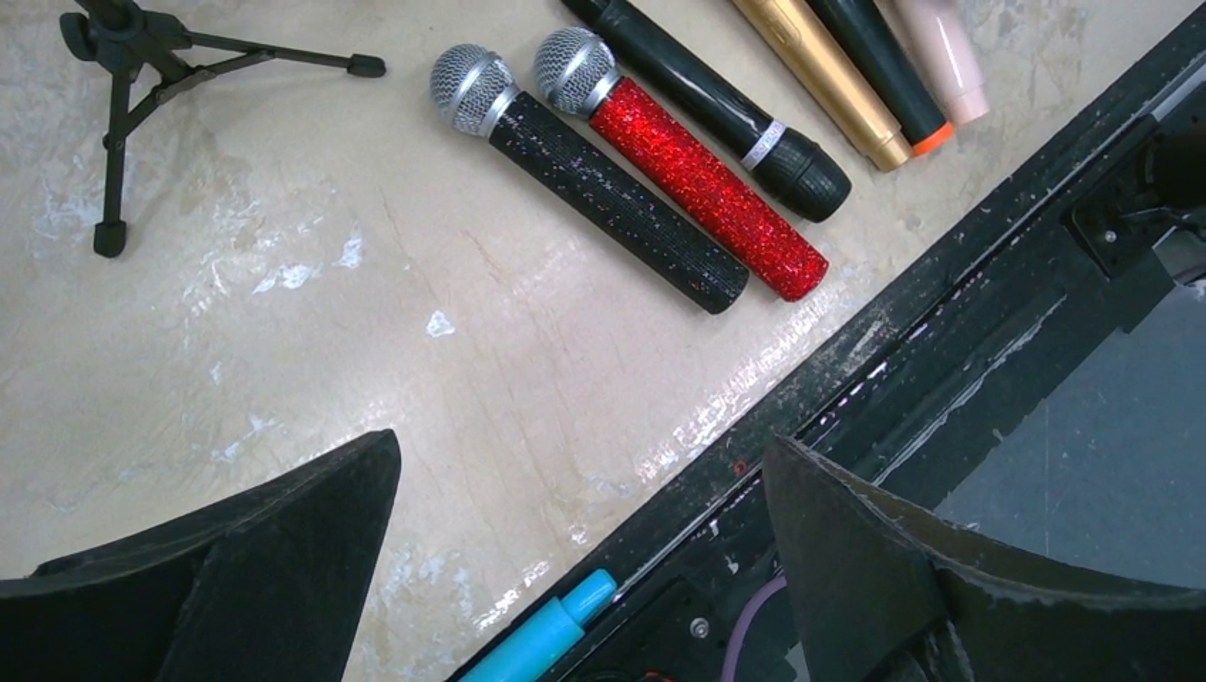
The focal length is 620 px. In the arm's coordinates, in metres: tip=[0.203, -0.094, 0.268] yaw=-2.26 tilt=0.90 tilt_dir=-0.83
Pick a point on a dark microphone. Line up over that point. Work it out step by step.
Dark microphone: pixel (479, 98)
Where the gripper would land: (526, 400)
Offset right in the image ~ -0.033 m
Offset up in the image ~ 0.176 m
Image right, in the arm's axes = (cos(yaw), sin(yaw)) = (cos(-2.26), sin(-2.26)) = (-0.636, -0.772)
Image up, in the arm's axes = (-sin(yaw), cos(yaw)) = (0.772, -0.636)
Move = offset right * image right + offset up * image up = -0.033 * (-0.636, -0.772) + 0.176 * (0.772, -0.636) = (0.157, -0.086) m
Goal = tip + move = (0.203, -0.094) + (0.157, -0.086) = (0.360, -0.180) m
Distance to move = sqrt(0.157**2 + (-0.086)**2) = 0.179 m
Already lined up (within 0.02 m)? 0.179 >= 0.02, so no
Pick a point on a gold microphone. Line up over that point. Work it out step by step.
Gold microphone: pixel (814, 57)
Where the gripper would land: (526, 400)
Offset right in the image ~ 0.190 m
Offset up in the image ~ 0.236 m
Image right, in the arm's axes = (cos(yaw), sin(yaw)) = (cos(-2.26), sin(-2.26)) = (-0.636, -0.772)
Image up, in the arm's axes = (-sin(yaw), cos(yaw)) = (0.772, -0.636)
Move = offset right * image right + offset up * image up = 0.190 * (-0.636, -0.772) + 0.236 * (0.772, -0.636) = (0.061, -0.297) m
Goal = tip + move = (0.203, -0.094) + (0.061, -0.297) = (0.264, -0.391) m
Distance to move = sqrt(0.061**2 + (-0.297)**2) = 0.303 m
Already lined up (within 0.02 m)? 0.303 >= 0.02, so no
